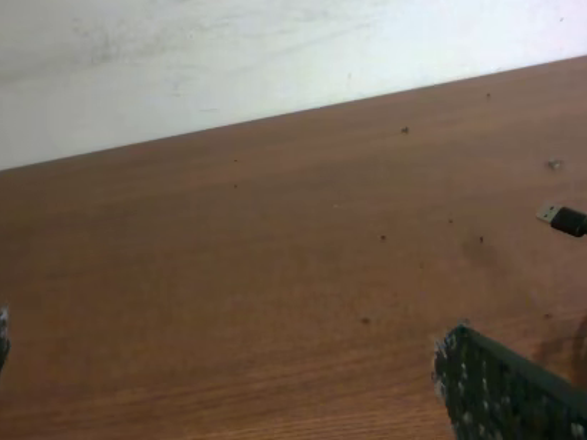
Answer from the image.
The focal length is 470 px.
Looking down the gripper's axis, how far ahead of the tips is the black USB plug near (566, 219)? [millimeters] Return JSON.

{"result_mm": 172}

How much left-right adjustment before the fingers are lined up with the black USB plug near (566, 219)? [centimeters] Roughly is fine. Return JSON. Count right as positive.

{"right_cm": 21}

